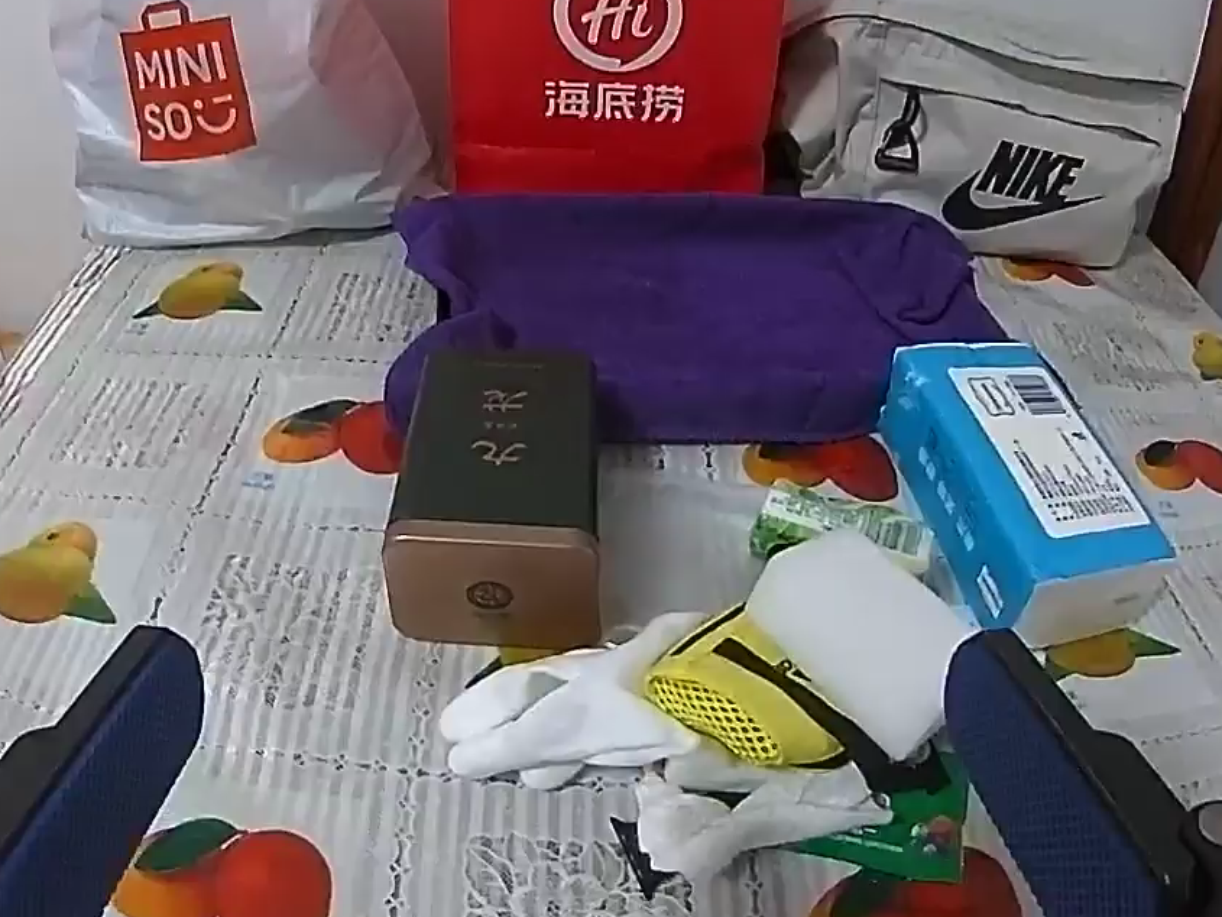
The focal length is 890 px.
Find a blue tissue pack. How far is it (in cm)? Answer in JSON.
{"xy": [1020, 485], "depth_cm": 35.4}
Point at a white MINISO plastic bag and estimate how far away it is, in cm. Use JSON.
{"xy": [217, 15], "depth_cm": 46.3}
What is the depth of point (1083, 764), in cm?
7.3
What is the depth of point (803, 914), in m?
0.26
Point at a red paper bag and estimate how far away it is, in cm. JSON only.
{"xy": [615, 15], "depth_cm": 55.5}
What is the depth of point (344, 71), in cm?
52.3
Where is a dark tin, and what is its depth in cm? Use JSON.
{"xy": [499, 492], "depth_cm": 33.4}
